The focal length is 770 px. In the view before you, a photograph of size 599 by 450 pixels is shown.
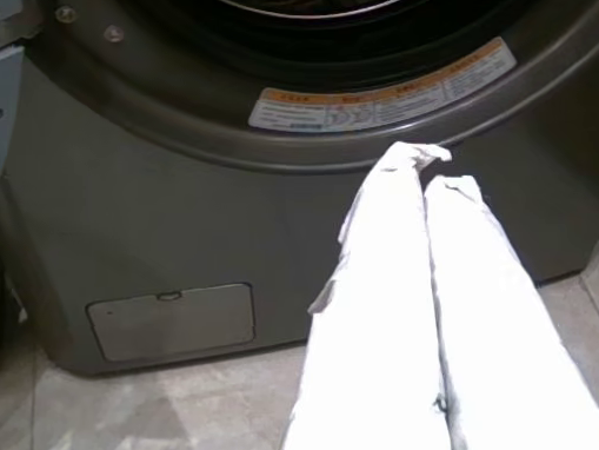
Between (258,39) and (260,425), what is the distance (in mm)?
414

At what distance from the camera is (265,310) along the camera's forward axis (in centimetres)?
80.6

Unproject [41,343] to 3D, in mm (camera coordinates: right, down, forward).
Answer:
(-269, 123, 821)

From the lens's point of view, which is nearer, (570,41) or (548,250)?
(570,41)

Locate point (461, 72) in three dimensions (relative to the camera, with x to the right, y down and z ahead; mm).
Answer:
(144, -136, 672)

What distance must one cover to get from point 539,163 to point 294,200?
0.819 ft

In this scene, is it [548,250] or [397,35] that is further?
[548,250]

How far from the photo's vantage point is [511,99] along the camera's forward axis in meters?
0.679

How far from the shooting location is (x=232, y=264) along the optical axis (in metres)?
0.738

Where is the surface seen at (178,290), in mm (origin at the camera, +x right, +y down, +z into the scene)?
(-117, 62, 753)

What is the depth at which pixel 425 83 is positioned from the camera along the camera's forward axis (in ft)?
2.203

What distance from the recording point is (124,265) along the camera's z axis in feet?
2.339

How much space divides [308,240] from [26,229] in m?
0.250

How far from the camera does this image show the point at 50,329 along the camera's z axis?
78.0 centimetres

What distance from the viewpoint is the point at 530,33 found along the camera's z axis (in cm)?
65.9

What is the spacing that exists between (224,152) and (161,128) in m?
0.057

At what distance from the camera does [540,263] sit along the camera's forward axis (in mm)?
886

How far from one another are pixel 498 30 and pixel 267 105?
0.210 metres

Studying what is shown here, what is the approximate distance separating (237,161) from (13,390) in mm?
404

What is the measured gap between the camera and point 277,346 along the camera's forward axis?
0.888 metres
